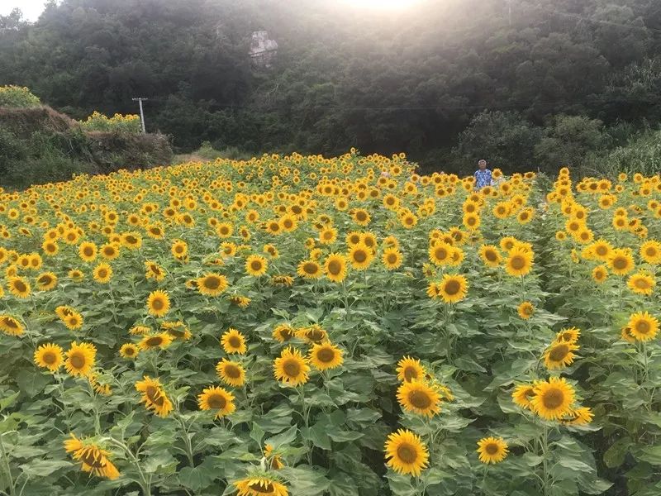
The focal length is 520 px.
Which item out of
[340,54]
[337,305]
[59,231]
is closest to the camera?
[337,305]

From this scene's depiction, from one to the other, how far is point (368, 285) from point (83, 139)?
17.1m

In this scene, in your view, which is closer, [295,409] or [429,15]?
[295,409]

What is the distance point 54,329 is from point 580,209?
4.26 m

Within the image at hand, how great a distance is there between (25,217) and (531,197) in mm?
6663

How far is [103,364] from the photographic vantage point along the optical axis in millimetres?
3127

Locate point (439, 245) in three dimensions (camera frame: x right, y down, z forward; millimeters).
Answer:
(697, -19, 3328)

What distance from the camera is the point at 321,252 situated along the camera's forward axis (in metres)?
3.97

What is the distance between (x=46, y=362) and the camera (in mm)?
2387

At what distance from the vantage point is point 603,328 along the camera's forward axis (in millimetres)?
2752

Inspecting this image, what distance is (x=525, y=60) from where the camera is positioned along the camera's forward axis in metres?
29.6

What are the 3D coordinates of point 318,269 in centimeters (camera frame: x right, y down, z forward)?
(-8, 14, 325)

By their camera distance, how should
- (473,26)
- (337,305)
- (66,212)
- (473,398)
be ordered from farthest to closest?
1. (473,26)
2. (66,212)
3. (337,305)
4. (473,398)

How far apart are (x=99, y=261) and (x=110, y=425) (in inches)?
76.6

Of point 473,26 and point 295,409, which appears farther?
point 473,26

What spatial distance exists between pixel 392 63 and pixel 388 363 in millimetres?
34214

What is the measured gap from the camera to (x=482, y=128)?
28281 mm

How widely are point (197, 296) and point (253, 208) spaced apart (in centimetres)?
265

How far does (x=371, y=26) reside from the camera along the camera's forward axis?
40156 millimetres

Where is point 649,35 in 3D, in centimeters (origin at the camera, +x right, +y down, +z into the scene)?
(1818, -1210, 2962)

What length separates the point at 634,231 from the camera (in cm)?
452

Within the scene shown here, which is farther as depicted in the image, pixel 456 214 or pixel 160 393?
pixel 456 214

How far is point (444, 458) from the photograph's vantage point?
77.5 inches
